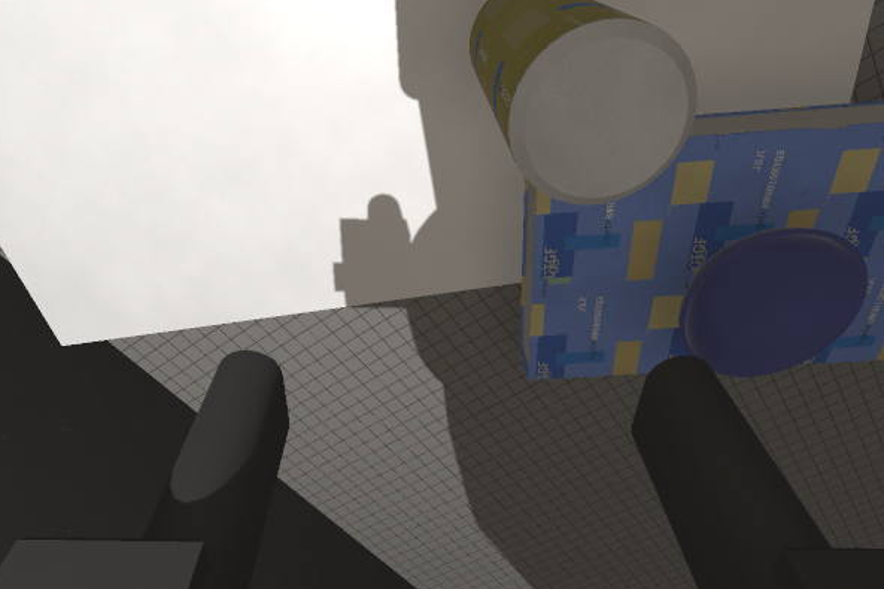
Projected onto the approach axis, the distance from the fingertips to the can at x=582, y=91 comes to 8 cm.
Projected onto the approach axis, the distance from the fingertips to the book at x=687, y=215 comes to 18 cm.
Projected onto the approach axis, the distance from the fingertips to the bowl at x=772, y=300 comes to 18 cm.
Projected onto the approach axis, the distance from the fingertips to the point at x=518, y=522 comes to 22 cm.
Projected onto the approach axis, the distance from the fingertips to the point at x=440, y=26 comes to 22 cm.
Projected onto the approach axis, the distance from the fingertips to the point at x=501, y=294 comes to 22 cm.
